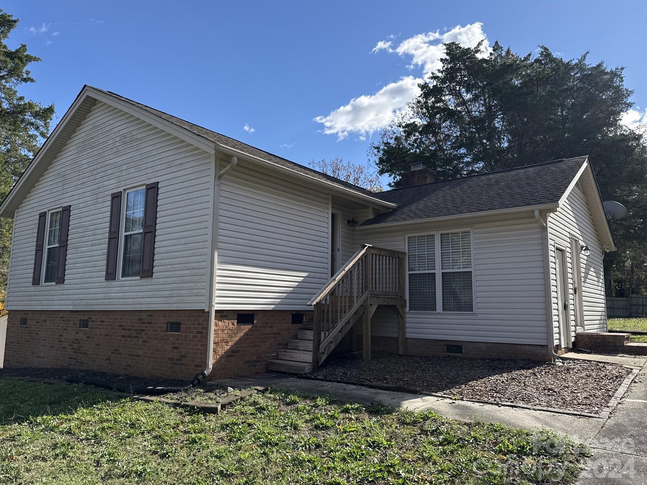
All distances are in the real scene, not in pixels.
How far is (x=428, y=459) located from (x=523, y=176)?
9.25 meters

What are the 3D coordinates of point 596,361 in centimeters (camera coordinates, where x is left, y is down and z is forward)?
(-536, 234, 890)

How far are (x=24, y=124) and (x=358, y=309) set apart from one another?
81.8 ft

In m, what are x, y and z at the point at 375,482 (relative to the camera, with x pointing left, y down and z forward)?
(-0.41, 1.88, 3.54)

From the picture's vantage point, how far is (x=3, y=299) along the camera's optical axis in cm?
3006

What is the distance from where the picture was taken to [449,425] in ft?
15.7

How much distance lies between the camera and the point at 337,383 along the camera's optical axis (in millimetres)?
7179

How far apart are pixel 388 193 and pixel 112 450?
11413mm

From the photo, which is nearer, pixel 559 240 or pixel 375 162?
pixel 559 240

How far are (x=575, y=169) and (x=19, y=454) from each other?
1145 centimetres

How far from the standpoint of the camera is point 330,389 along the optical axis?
6655mm

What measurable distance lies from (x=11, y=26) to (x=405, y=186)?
76.7ft

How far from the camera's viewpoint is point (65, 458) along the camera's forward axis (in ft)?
13.9

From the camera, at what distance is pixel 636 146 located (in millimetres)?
24350

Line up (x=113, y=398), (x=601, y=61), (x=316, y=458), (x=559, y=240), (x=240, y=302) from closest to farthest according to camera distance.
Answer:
(x=316, y=458)
(x=113, y=398)
(x=240, y=302)
(x=559, y=240)
(x=601, y=61)

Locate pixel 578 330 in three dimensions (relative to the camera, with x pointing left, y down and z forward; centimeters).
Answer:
(-615, 212, 1093)

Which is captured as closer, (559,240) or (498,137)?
(559,240)

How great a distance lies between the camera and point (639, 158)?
2388 centimetres

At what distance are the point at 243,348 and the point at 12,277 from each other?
8.38 metres

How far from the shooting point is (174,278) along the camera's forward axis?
8228mm

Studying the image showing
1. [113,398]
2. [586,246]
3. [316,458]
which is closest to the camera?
[316,458]

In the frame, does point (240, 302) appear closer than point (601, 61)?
Yes

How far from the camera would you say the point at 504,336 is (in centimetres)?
921
